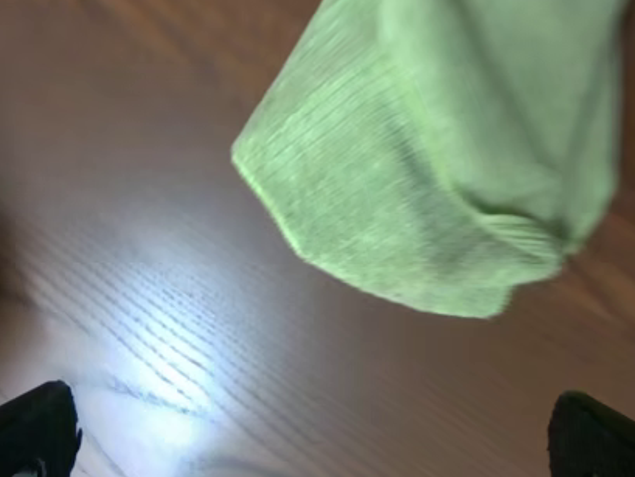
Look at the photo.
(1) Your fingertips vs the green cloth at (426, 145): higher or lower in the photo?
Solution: lower
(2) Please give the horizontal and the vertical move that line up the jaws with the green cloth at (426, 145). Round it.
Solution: 6 centimetres to the right, then 0 centimetres up
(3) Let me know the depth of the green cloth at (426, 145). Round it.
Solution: 28 centimetres
